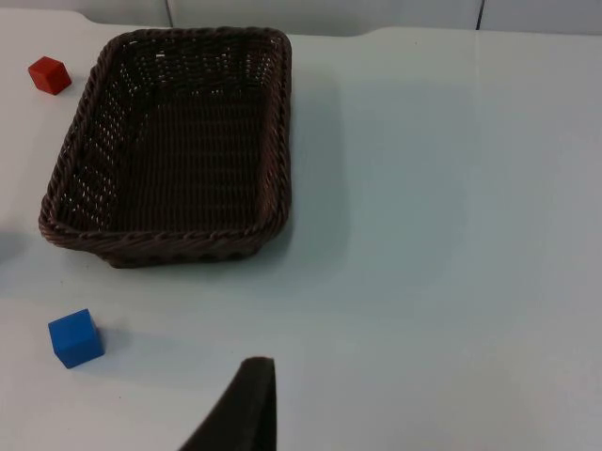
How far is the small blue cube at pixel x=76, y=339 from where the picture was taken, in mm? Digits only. 417
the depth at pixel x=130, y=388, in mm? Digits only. 418
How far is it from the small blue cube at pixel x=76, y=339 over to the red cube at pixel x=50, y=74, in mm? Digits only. 356
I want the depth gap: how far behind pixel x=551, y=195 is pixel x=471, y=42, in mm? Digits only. 169
